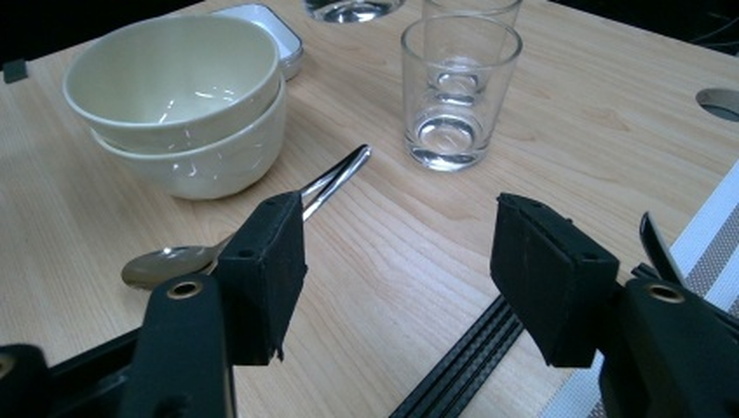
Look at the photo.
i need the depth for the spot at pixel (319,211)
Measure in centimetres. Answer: 25.8 cm
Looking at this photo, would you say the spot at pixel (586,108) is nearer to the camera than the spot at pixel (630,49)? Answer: yes
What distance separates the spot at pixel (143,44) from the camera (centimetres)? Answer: 25.5 cm
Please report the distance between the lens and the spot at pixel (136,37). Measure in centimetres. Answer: 25.2 cm
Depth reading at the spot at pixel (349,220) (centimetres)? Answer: 25.2 cm
